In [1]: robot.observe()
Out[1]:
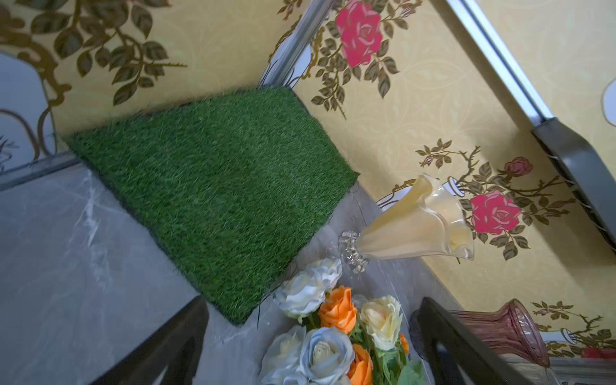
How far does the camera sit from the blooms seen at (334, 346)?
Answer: Roughly 0.284 meters
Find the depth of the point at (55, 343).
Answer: Roughly 0.204 meters
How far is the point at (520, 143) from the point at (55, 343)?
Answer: Roughly 0.797 meters
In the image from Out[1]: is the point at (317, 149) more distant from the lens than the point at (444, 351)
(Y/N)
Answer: Y
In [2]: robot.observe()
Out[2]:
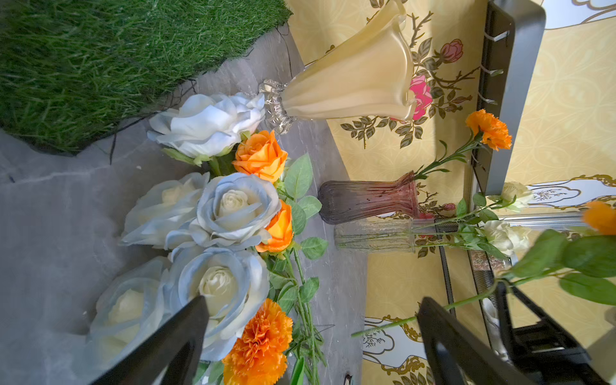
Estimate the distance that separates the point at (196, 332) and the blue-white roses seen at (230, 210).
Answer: Roughly 0.104 meters
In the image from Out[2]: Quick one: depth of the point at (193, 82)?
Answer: Roughly 0.250 meters
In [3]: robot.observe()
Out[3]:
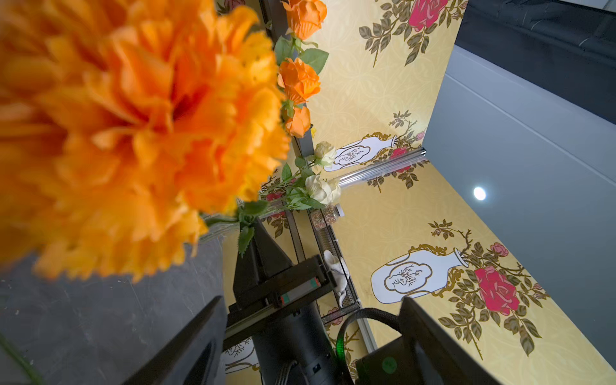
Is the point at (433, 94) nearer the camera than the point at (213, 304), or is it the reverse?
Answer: The point at (213, 304)
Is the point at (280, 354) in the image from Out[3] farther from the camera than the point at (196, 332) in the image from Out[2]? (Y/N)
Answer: Y
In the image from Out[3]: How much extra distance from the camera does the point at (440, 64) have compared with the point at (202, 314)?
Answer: Roughly 0.631 meters
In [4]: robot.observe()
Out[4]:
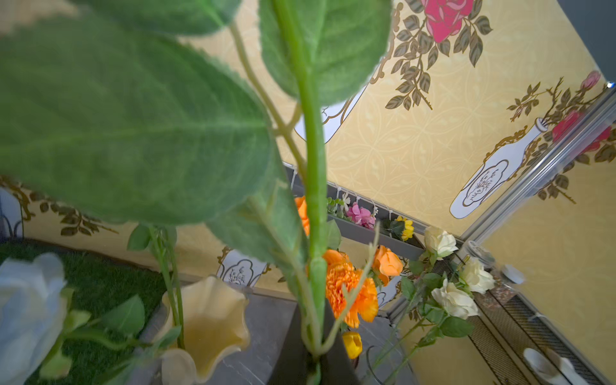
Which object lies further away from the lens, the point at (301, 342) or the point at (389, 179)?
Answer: The point at (389, 179)
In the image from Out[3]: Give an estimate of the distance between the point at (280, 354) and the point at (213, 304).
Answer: Roughly 0.092 meters
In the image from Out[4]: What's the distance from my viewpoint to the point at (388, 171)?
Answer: Roughly 0.576 meters
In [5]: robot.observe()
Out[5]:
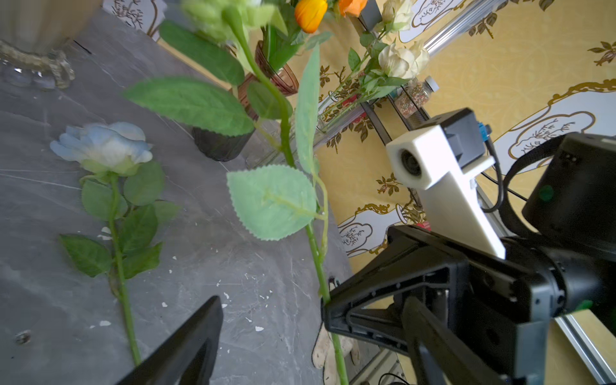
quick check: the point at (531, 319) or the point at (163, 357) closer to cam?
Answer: The point at (163, 357)
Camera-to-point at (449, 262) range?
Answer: Roughly 0.126 meters
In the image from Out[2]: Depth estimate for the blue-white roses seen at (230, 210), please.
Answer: Roughly 0.184 meters
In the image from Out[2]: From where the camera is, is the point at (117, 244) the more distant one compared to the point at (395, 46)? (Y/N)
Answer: N
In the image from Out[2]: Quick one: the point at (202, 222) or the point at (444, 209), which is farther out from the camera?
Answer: The point at (444, 209)
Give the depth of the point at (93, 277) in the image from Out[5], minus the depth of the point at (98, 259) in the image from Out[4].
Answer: -0.289 meters
